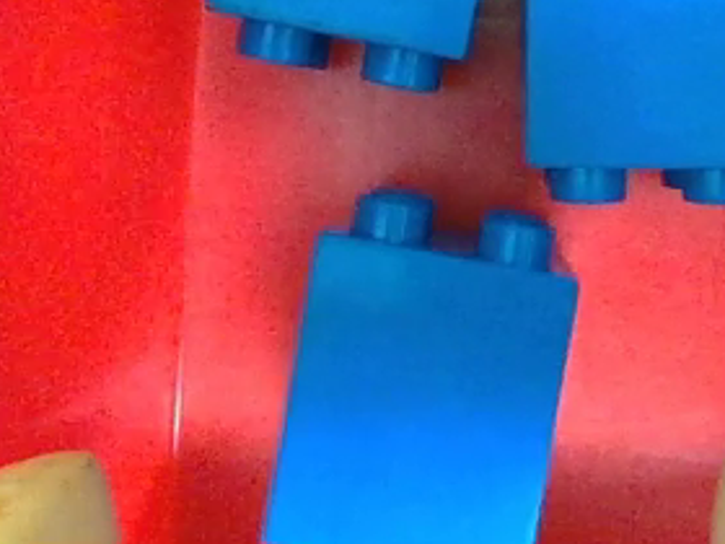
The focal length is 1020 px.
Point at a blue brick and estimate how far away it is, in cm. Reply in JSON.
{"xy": [433, 348], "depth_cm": 11.4}
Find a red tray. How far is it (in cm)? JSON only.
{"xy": [47, 211], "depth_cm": 11.3}
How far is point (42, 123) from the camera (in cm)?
11.1
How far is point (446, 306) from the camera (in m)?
0.114
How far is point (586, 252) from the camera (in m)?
0.142
